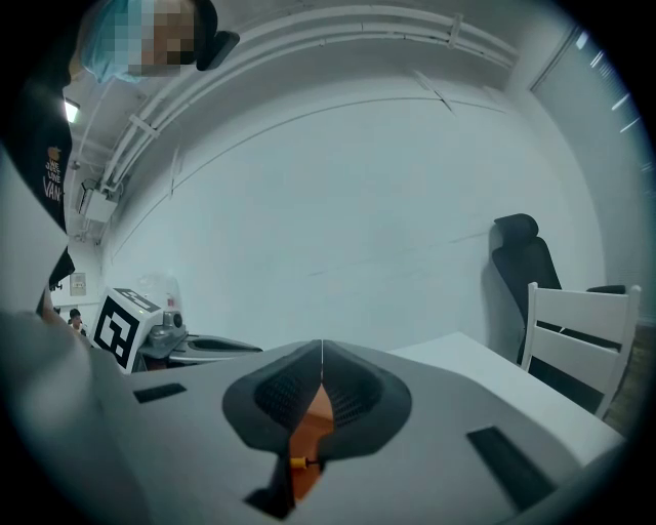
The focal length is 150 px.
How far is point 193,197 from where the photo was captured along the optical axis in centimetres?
97.5

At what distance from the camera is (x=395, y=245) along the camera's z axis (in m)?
0.711

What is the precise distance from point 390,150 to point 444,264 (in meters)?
0.695

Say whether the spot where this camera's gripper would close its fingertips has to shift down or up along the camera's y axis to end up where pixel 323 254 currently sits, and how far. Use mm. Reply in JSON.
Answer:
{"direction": "up", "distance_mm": 91}

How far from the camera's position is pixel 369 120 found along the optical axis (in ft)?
2.536

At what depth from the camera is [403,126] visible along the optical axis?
0.734 meters

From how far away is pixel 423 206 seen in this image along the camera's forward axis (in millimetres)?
695

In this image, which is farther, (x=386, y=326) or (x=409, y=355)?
(x=386, y=326)

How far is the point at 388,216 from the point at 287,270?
58.4cm

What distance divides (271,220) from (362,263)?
0.547 metres

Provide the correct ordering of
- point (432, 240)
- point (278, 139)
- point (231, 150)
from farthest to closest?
point (231, 150) > point (278, 139) > point (432, 240)

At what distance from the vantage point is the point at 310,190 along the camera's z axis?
0.800 metres

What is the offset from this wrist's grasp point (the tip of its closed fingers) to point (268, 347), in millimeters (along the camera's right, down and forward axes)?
(-328, 430, 681)

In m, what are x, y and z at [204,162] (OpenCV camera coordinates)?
(-1.056, -0.864, 0.990)

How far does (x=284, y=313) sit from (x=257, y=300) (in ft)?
0.569

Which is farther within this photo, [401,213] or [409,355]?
[401,213]

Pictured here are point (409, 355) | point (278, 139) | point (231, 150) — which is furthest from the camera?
point (231, 150)

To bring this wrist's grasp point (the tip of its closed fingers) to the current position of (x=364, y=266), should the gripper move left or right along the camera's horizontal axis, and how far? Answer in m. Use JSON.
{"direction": "right", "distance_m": 0.187}

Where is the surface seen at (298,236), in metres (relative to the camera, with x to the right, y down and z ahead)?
(-0.146, -0.136, 0.794)

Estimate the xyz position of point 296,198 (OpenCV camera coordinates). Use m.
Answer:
(-0.166, -0.353, 0.810)

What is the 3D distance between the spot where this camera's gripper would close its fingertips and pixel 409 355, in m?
0.439

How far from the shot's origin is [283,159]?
0.845m

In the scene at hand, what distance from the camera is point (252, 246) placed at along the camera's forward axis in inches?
32.96

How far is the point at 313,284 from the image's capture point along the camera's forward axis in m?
0.766

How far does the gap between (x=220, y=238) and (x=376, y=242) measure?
944mm

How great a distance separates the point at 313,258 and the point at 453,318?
2.589 feet

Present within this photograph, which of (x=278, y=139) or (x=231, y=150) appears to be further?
(x=231, y=150)
